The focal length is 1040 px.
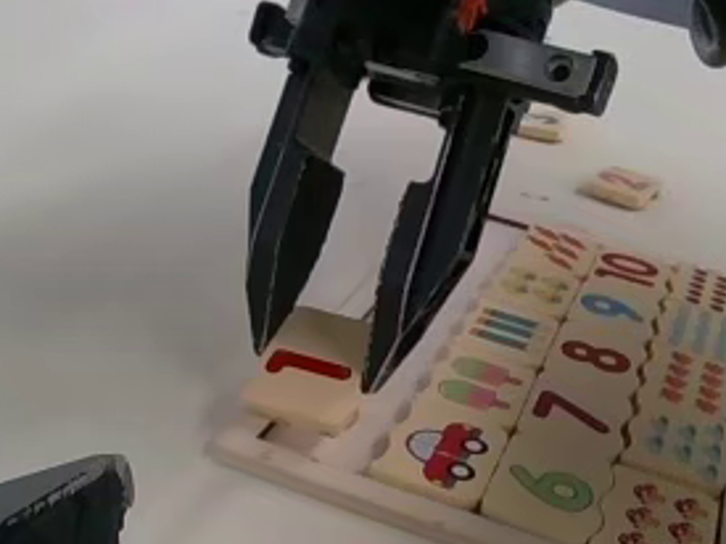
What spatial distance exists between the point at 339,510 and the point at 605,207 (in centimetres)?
25.1

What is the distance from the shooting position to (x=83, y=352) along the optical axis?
278 millimetres

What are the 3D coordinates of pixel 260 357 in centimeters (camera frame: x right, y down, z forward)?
(-2.8, 2.4, 28.8)

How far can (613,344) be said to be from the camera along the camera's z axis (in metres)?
0.324

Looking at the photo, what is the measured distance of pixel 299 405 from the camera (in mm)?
255

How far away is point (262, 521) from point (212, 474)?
0.76 inches

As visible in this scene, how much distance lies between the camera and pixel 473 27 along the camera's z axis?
237 mm

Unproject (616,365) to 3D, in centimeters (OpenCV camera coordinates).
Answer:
(7.7, 2.9, 31.2)

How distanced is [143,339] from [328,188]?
2.59 inches

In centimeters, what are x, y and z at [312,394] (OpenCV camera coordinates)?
(-1.2, 3.1, 25.7)

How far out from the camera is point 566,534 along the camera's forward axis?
9.33 inches

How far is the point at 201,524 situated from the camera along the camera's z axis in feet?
0.744

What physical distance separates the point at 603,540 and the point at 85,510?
0.174 m

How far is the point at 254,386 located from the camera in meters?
0.260

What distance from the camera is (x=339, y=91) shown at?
27.2cm

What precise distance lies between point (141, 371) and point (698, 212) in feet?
0.935

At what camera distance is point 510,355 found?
0.308m
